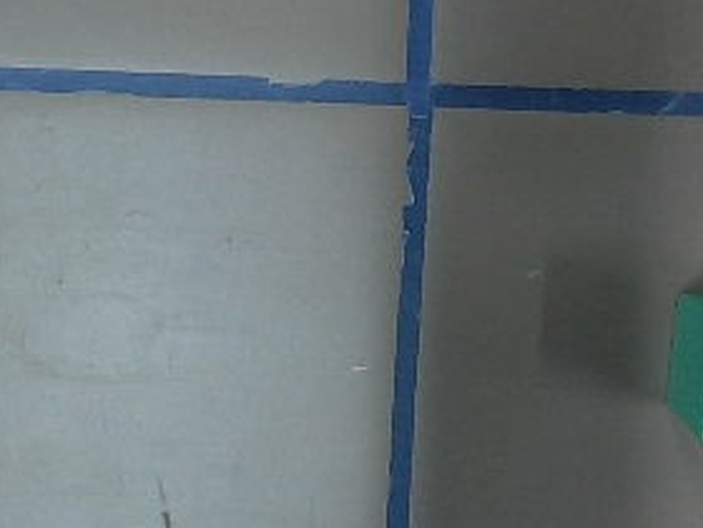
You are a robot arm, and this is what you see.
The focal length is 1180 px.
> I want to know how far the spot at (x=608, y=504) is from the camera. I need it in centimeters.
52.3
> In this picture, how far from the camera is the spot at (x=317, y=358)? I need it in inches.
20.0
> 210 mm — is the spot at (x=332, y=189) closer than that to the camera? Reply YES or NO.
NO
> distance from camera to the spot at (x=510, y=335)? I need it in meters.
0.506
